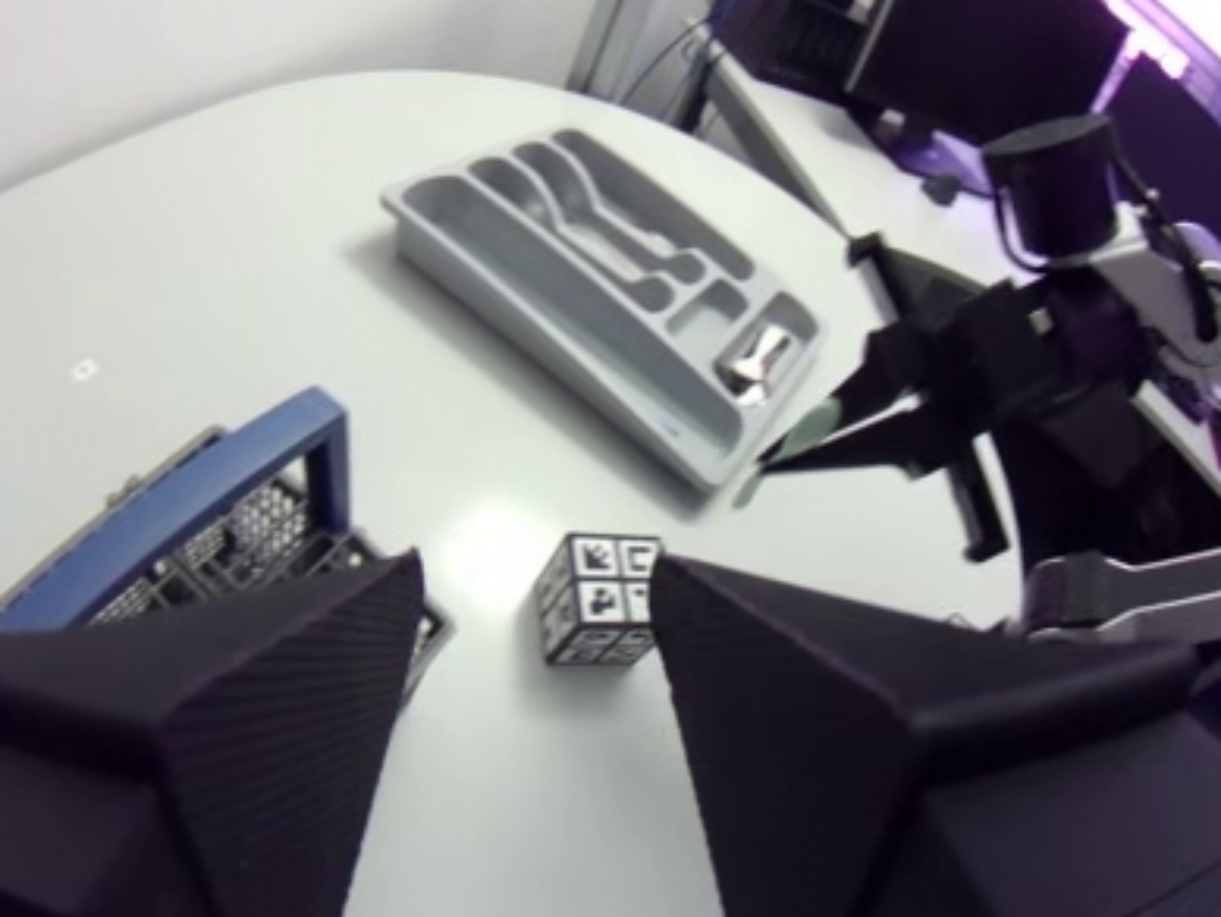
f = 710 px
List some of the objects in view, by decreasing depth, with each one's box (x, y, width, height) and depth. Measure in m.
1. gray cutlery tray: [383, 129, 439, 361]; 0.591 m
2. black and white cube: [537, 534, 125, 132]; 0.381 m

